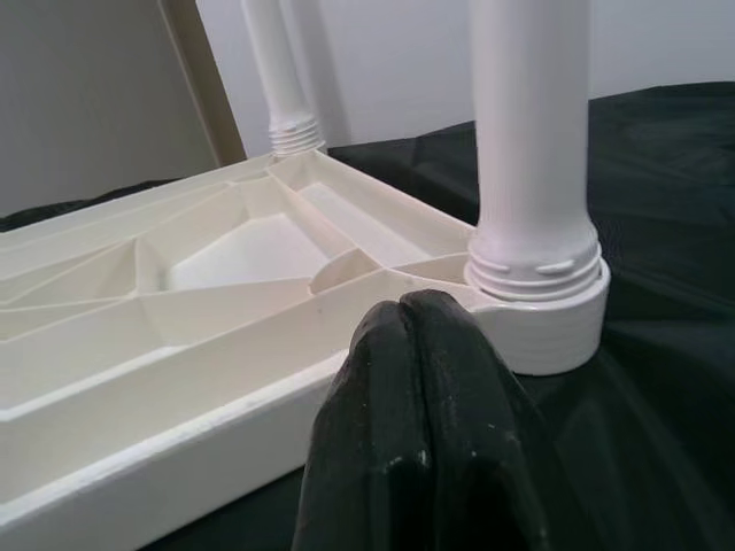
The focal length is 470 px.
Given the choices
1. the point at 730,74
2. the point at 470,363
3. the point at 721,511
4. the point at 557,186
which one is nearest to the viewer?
the point at 470,363

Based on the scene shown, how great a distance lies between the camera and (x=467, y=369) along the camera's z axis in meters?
0.065

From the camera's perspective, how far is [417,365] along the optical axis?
6.8cm

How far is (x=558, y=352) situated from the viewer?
0.181 meters

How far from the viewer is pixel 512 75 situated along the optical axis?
15.5 cm

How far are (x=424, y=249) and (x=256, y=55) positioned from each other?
276 mm

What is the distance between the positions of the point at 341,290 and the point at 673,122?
15.20 inches

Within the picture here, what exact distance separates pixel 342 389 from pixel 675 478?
4.71 inches

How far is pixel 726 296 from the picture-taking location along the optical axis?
0.195 metres

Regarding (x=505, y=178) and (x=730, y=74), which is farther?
(x=730, y=74)

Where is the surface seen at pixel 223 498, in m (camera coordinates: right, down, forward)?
(-0.049, 0.078, 0.157)

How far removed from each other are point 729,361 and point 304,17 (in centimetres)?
44.8

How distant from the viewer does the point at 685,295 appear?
201 millimetres

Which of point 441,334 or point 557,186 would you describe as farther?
point 557,186

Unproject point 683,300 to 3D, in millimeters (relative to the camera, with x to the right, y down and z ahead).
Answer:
(137, 13, 198)

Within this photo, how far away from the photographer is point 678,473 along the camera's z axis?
0.133 m

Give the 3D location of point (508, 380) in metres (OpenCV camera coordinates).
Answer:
(0.020, 0.016, 0.065)

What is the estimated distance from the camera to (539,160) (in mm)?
164

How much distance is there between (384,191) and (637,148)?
23.4 cm

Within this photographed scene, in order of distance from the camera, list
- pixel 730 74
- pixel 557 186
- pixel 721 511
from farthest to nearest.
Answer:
pixel 730 74, pixel 557 186, pixel 721 511

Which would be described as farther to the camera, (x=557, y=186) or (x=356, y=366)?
(x=557, y=186)

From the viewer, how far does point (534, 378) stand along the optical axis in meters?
0.185

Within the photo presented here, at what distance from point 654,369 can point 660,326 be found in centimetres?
2.6
